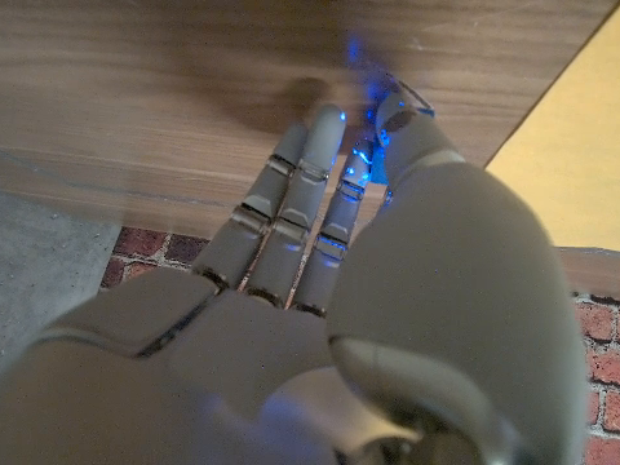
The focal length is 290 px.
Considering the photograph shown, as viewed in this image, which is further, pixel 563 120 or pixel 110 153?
pixel 110 153

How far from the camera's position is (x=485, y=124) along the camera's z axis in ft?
0.415

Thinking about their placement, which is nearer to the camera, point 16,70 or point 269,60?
point 269,60

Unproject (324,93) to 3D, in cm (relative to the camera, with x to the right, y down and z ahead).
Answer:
(0.7, -5.6, 12.8)

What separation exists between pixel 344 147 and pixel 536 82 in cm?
9.2

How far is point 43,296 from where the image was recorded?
56.5cm

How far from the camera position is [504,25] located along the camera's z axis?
85 millimetres

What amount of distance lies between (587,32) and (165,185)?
1.029 feet

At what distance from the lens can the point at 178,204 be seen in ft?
1.202

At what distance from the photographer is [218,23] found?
0.108 m

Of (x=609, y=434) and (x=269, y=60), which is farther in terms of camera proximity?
(x=609, y=434)

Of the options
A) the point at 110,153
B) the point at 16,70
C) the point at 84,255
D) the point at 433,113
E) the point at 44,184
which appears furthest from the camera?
the point at 84,255

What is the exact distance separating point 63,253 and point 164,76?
613 millimetres

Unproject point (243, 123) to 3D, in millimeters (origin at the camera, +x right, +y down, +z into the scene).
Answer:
(-36, -56, 166)

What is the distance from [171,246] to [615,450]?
864 mm

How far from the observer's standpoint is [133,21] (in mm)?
115

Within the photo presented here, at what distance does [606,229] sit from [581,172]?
0.105 m

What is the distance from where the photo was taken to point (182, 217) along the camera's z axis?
435mm

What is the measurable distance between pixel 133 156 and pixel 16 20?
0.404 feet

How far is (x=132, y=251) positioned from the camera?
0.613 meters

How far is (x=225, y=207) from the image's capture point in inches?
13.41

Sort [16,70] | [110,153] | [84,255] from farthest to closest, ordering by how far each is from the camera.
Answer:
[84,255] > [110,153] > [16,70]

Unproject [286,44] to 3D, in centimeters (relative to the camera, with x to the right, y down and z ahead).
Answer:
(-0.8, -6.4, 11.0)
